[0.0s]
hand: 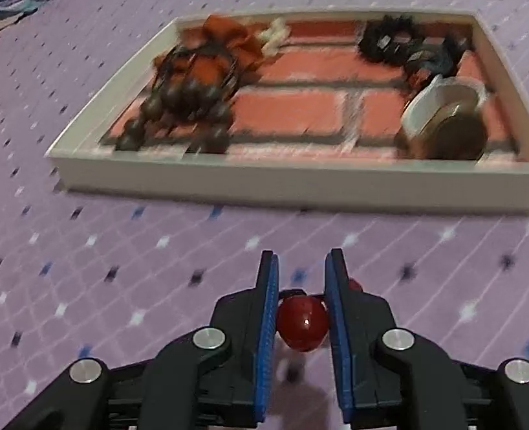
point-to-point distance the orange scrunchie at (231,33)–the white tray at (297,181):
0.174 m
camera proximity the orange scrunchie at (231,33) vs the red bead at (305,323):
the red bead
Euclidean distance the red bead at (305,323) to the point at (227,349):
0.030 m
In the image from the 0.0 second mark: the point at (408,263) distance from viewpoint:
0.188 m
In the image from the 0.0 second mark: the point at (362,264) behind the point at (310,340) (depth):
0.090 m
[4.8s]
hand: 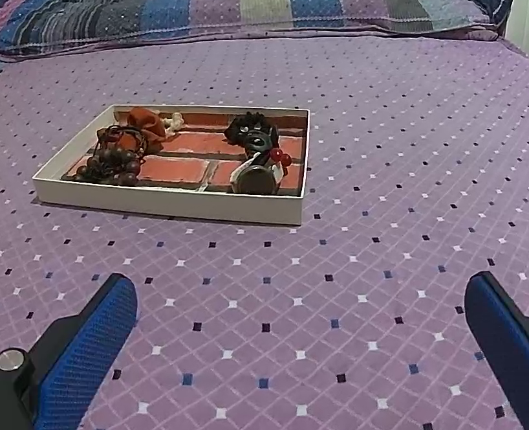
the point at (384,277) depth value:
0.340 m
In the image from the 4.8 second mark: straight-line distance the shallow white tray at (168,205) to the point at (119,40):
0.967 m
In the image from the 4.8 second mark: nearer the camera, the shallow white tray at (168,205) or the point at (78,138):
the shallow white tray at (168,205)
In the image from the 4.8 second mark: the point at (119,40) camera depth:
1.134 m
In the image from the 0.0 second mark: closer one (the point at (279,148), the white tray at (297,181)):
the white tray at (297,181)
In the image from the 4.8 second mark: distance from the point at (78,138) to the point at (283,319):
0.407 m
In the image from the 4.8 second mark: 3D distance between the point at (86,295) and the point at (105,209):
0.136 m
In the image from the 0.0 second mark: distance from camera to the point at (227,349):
0.077 m
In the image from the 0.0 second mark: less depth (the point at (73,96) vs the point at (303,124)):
the point at (303,124)
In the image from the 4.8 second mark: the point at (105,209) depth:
0.438 m
